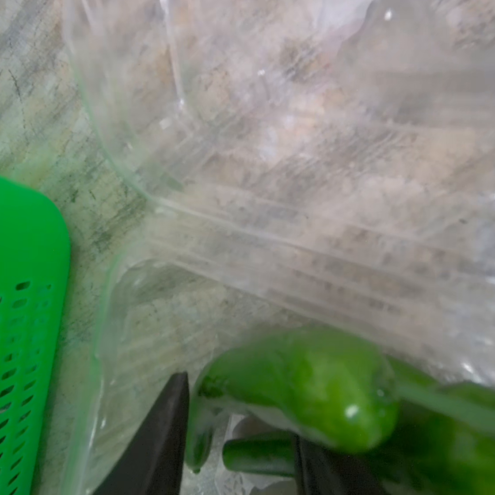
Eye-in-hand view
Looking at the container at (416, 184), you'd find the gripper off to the left in this shot.
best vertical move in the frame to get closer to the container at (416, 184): up
